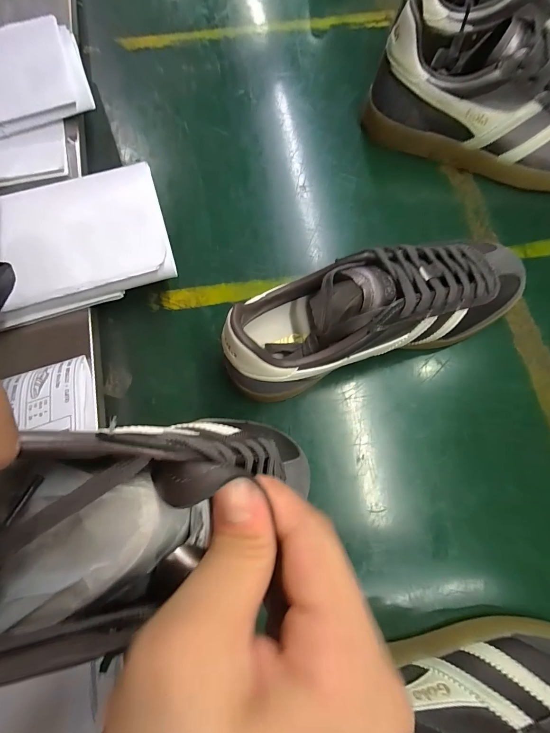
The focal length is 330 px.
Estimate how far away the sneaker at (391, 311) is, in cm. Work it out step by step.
Opposite edges: (225, 359), (522, 261)
Actual span across the line of sight ≈ 24.3 cm
Span in pixels = √((522 − 225)² + (359 − 261)²) = 313 px
Distance = focal length × actual span ÷ span in pixels = 330 × 24.3 ÷ 313 = 25.6 cm
